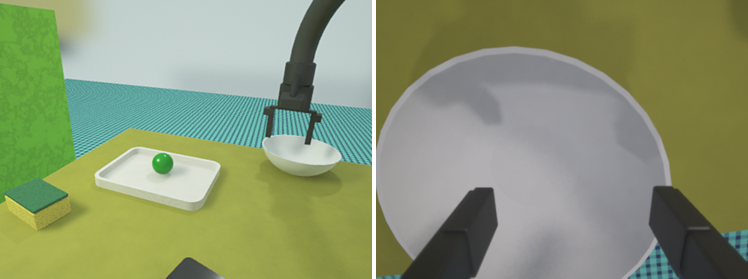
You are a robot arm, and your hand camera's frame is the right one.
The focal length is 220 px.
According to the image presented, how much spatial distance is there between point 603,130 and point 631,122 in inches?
1.17

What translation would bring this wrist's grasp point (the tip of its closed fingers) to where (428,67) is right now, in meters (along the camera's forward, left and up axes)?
(0.055, 0.107, 0.090)

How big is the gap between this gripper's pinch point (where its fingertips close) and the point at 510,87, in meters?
0.09

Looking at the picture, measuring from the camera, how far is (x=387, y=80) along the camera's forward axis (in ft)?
0.56

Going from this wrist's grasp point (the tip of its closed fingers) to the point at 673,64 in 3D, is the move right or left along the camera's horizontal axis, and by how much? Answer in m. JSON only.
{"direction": "right", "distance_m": 0.077}

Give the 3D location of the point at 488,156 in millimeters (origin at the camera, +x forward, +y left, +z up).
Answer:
(184, 62, -14)

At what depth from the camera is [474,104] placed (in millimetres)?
154

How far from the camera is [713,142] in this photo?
0.18 meters

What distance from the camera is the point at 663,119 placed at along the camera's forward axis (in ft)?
0.57

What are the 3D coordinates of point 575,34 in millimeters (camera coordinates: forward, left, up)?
(158, -10, 76)

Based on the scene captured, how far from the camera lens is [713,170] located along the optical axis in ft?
0.61

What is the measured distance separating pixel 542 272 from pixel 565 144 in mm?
106

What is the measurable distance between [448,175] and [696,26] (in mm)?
214

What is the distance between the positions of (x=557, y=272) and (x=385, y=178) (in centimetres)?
14.1

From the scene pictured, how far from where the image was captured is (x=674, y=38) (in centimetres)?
15.7

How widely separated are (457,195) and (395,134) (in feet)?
0.23

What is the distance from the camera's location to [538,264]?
18.3 cm

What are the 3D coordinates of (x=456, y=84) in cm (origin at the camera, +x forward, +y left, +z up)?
(13.2, 6.4, 3.3)

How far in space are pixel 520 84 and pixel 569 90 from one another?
0.03 meters

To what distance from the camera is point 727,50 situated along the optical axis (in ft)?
0.52

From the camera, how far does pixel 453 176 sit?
6.93 inches

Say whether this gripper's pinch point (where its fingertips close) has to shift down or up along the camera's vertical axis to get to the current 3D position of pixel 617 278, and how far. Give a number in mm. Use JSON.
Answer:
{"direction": "down", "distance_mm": 63}
